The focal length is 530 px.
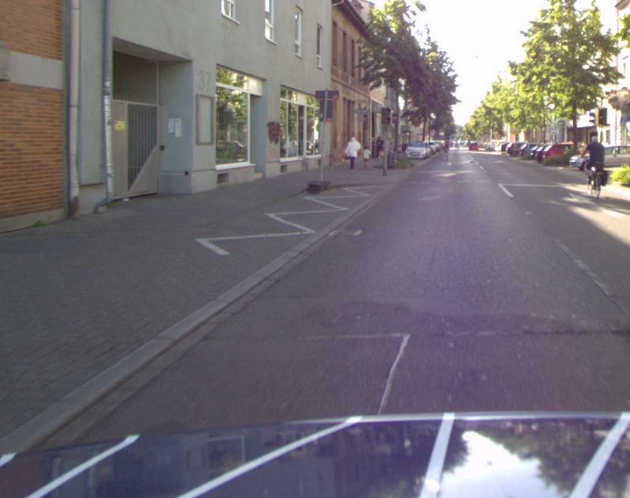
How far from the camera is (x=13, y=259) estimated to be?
8067 millimetres

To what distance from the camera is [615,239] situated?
7917mm

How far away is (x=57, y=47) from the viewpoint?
30.8 feet

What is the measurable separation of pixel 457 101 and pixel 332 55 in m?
29.7

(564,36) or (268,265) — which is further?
(564,36)

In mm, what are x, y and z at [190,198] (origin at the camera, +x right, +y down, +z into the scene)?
(-2719, -1269, 13653)

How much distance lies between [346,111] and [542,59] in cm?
1251

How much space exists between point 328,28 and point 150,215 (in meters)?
17.2

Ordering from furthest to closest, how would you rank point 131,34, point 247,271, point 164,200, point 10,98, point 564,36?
1. point 564,36
2. point 164,200
3. point 131,34
4. point 10,98
5. point 247,271

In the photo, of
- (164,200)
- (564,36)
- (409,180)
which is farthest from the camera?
(564,36)

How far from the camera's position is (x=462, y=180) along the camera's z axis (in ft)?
64.1

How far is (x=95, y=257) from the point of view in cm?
820

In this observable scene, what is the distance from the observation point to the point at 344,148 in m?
30.2

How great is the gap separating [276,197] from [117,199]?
363cm

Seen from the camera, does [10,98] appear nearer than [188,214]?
Yes

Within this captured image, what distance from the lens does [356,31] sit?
105 feet

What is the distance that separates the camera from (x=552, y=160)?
98.7 ft

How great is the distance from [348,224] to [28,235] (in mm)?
5275

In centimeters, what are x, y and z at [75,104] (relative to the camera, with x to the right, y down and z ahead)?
(-377, -246, 969)

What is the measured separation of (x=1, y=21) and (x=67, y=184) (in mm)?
2652

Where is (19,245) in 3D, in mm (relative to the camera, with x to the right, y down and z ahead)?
(-3959, -169, 8917)

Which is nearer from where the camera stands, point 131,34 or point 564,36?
point 131,34

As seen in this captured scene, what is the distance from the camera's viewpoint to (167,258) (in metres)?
8.12
